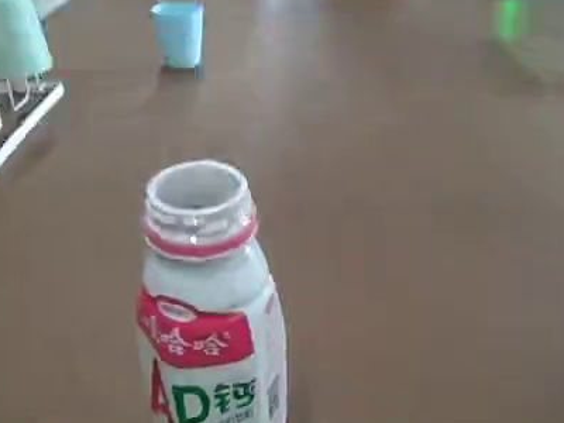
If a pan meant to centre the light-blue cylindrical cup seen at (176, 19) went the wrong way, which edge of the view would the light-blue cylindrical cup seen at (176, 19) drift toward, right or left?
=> left
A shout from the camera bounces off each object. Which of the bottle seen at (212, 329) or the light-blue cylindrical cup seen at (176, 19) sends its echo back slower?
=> the light-blue cylindrical cup
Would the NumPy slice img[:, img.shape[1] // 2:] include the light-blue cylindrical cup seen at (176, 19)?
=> no
